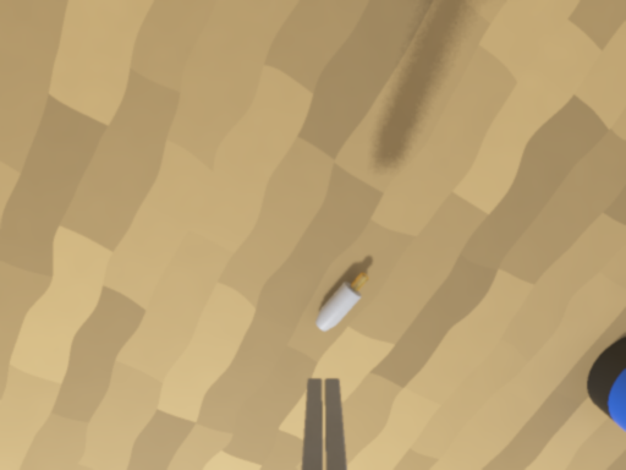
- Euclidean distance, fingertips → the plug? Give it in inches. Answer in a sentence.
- The gap is 2.5 inches.
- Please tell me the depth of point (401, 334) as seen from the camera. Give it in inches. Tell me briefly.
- Depth: 7.4 inches.
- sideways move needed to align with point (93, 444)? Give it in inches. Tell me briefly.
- About 6.0 inches left, I think.
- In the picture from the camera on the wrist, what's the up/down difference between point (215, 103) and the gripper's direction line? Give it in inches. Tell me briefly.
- Should be 4.3 inches up.
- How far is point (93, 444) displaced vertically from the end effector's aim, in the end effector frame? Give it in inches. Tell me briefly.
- Target offset 3.9 inches down.
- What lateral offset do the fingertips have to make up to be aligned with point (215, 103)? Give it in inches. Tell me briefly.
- Estimate: 2.1 inches left.
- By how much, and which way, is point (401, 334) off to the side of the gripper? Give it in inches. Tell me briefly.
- Best guess: 1.9 inches right.
